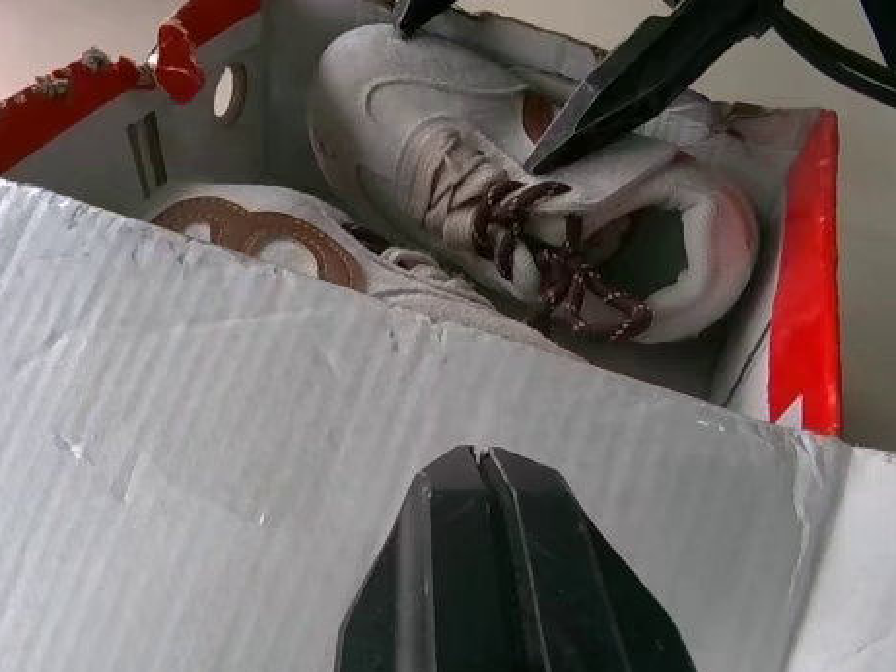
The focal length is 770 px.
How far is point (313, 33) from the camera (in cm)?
23.8
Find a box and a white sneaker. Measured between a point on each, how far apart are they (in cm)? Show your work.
Box: pixel (111, 453), depth ≈ 12.1 cm
White sneaker: pixel (422, 129), depth ≈ 22.2 cm
Offset in the image plane ≈ 10.5 cm
Depth offset = 22.2 - 12.1 = 10.1 cm
Straight-line distance = sqrt(offset in the image plane^2 + depth offset^2) = sqrt(10.5^2 + 10.1^2) = 14.6 cm
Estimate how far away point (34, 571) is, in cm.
11.6
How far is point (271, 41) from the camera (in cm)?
24.1
